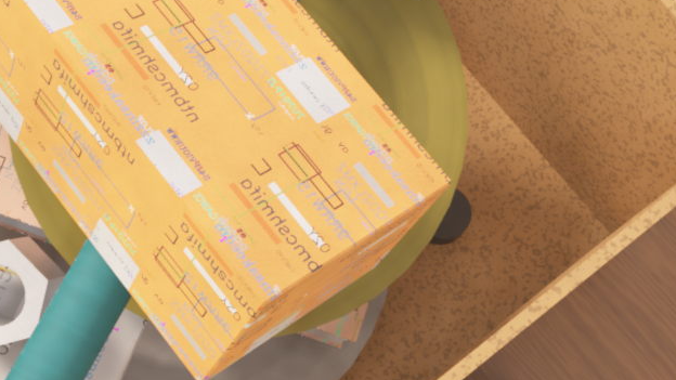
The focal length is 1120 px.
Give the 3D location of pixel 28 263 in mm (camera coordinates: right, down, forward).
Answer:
(-119, 28, 424)

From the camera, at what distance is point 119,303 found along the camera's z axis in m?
0.404

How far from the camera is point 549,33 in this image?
0.485 metres

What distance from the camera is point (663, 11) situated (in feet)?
1.344

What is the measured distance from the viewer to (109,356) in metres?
0.457

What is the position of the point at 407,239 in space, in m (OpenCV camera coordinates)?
(0.029, 0.021, 0.467)

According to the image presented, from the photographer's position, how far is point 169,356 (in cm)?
51.6

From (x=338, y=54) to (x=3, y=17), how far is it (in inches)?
4.40

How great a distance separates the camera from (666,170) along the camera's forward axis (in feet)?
1.561

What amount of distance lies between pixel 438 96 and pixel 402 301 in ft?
0.364

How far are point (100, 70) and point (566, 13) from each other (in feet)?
0.691

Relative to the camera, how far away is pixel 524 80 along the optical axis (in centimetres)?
53.1

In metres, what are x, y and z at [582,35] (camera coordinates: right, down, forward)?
(0.100, -0.063, 0.465)

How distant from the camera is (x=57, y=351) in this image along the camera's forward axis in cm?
39.1

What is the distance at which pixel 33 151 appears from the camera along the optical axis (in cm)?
38.0

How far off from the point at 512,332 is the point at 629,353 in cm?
19.8
